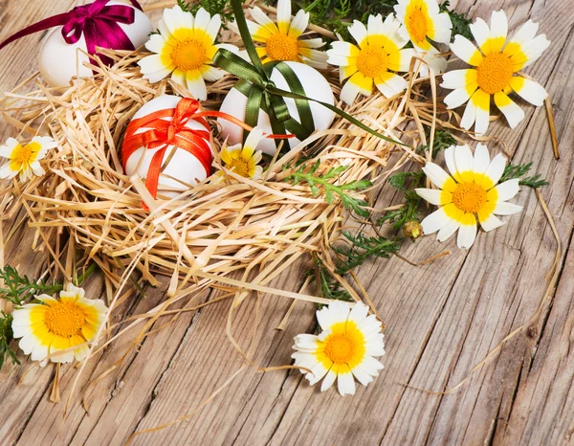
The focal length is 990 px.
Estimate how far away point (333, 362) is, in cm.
42.1
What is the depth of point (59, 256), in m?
0.459
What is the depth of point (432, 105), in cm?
48.2
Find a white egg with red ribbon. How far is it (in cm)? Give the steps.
Pixel: (168, 145)
Opposite edges: (164, 197), (172, 96)
Apparent size = √((172 − 164)² + (197 − 96)²) = 101 px
Physical size ≈ 4.6 cm
Distance = focal length × physical size ÷ apparent size = 990 × 4.6 ÷ 101 = 45.1 cm
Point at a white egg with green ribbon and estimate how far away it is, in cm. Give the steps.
Pixel: (287, 118)
Opposite edges: (219, 121), (332, 92)
Apparent size = √((332 − 219)² + (121 − 92)²) = 117 px
Physical size ≈ 5.4 cm
Distance = focal length × physical size ÷ apparent size = 990 × 5.4 ÷ 117 = 45.7 cm
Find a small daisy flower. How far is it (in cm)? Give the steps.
Pixel: (495, 72)
Opposite edges: (467, 129), (528, 20)
Apparent size = √((528 − 467)² + (129 − 20)²) = 125 px
Physical size ≈ 6.0 cm
Distance = focal length × physical size ÷ apparent size = 990 × 6.0 ÷ 125 = 47.5 cm
